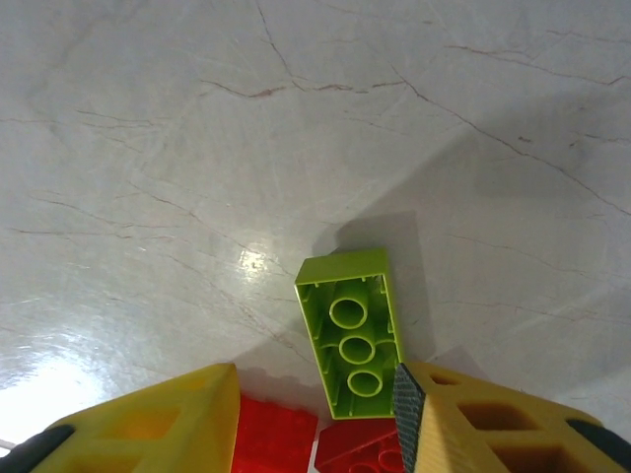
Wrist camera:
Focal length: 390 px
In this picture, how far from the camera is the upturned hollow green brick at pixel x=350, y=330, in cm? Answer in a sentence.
The estimated depth of the upturned hollow green brick at pixel x=350, y=330 from the camera is 14.1 centimeters.
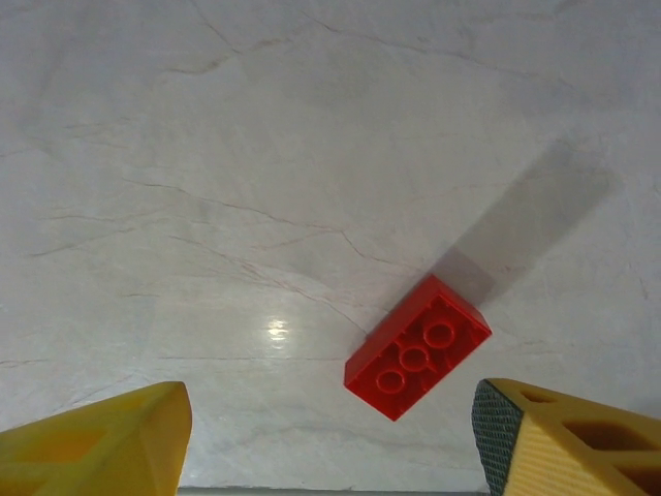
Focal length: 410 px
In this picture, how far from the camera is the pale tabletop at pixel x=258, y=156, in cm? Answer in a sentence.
The estimated depth of the pale tabletop at pixel x=258, y=156 from the camera is 18.0 centimeters.
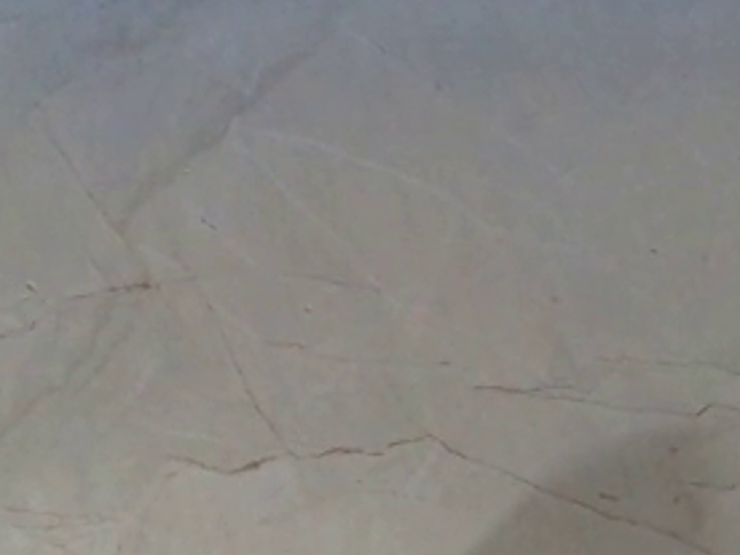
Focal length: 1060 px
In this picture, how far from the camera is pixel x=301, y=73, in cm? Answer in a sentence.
The estimated depth of pixel x=301, y=73 from the camera is 26.0 centimeters.
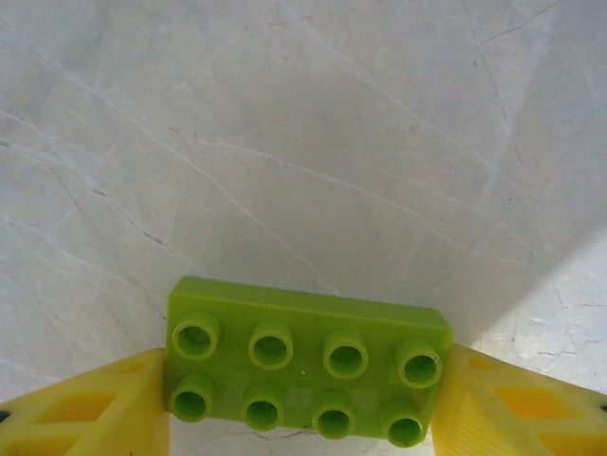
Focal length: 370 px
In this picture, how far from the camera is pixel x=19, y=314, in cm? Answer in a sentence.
The estimated depth of pixel x=19, y=314 from the camera is 9.2 centimeters.
